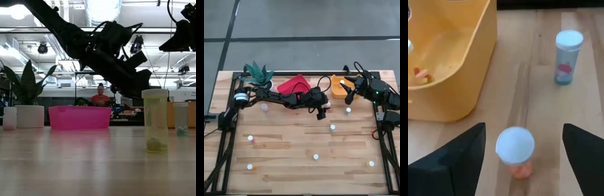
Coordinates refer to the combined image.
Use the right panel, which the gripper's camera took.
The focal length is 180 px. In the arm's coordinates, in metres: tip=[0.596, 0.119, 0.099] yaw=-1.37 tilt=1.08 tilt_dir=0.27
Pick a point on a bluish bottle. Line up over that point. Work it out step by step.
Bluish bottle: at (567, 56)
Spot straight below the gripper: (526, 142)
Gap right in the image ≈ 0.049 m
Gap up in the image ≈ 0.095 m
Image right, in the arm's axes = (cos(yaw), sin(yaw)) = (cos(-1.37), sin(-1.37)) = (0.199, -0.980)
Image up, in the arm's axes = (-sin(yaw), cos(yaw)) = (0.980, 0.199)
Move = gap right × image right + gap up × image up = 0.049 × (0.199, -0.980) + 0.095 × (0.980, 0.199) = (0.103, -0.029) m
New position = tip + move = (0.596, 0.119) + (0.103, -0.029) = (0.699, 0.090) m
Distance to move = √(0.103² + (-0.029)²) = 0.107 m
Already lined up (within 0.02 m)? 0.107 ≥ 0.02, so no
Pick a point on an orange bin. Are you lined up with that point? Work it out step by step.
Orange bin: at (437, 65)
Spot straight below the gripper: (526, 142)
Gap right in the image ≈ -0.126 m
Gap up in the image ≈ 0.156 m
Image right, in the arm's axes = (cos(yaw), sin(yaw)) = (cos(-1.37), sin(-1.37)) = (0.199, -0.980)
Image up, in the arm's axes = (-sin(yaw), cos(yaw)) = (0.980, 0.199)
Move = gap right × image right + gap up × image up = -0.126 × (0.199, -0.980) + 0.156 × (0.980, 0.199) = (0.128, 0.155) m
New position = tip + move = (0.596, 0.119) + (0.128, 0.155) = (0.724, 0.274) m
Distance to move = √(0.128² + 0.155²) = 0.201 m
Lined up (within 0.02 m)? 0.201 ≥ 0.02, so no
